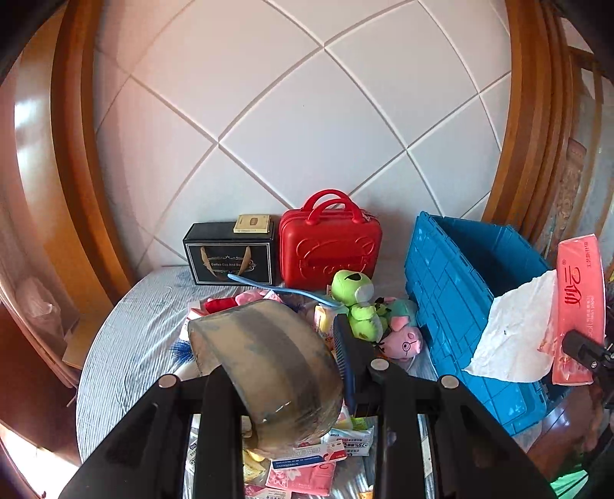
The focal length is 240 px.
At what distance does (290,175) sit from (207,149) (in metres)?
0.27

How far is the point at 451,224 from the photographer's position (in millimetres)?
598

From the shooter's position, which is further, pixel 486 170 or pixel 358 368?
pixel 486 170

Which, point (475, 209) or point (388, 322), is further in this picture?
point (475, 209)

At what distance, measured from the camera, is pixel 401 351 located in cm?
52.3

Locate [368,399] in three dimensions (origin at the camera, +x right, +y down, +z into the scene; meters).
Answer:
(0.021, 0.048, 0.069)

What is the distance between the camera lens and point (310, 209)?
666 mm

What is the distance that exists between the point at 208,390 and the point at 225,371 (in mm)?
11

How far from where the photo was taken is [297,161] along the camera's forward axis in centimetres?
67.2

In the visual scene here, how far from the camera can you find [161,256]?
79.8 cm

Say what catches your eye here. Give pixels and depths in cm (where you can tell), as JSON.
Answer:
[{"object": "pink pig plush", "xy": [403, 342], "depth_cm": 53.0}, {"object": "green plush", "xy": [355, 303], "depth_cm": 55.3}, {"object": "tissue pack", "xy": [578, 303]}, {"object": "crate", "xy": [452, 283], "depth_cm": 42.2}, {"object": "red case", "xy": [330, 246], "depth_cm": 64.6}, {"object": "blue brush", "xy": [291, 290], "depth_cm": 56.3}]

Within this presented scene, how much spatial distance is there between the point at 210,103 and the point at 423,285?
77.0cm

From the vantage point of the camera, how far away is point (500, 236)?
616 millimetres

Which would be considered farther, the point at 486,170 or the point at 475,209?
the point at 475,209

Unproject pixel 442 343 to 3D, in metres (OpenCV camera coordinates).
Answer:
(0.300, 0.184, 0.437)

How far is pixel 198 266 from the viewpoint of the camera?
2.263 ft

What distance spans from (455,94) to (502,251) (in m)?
0.58

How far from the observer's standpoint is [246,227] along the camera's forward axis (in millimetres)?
683
